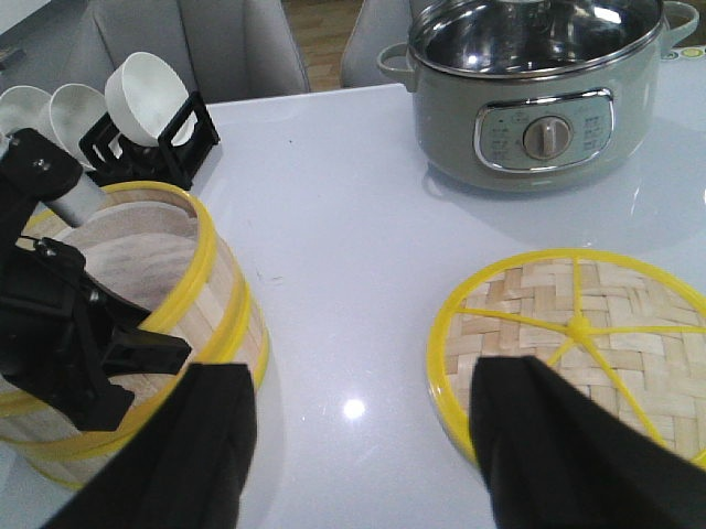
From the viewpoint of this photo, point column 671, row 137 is 59.2 centimetres away.
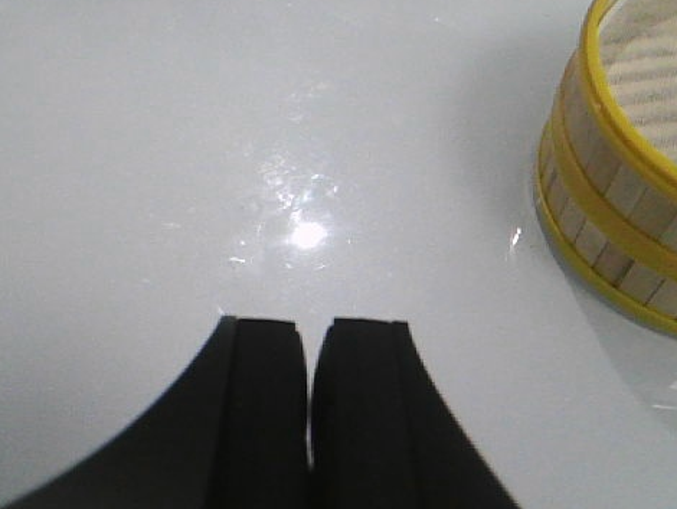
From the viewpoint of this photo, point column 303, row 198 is 49.0 centimetres away.
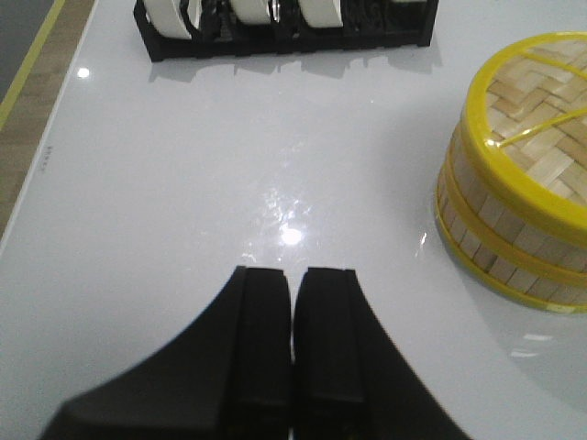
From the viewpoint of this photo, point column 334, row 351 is 8.3 centimetres away.
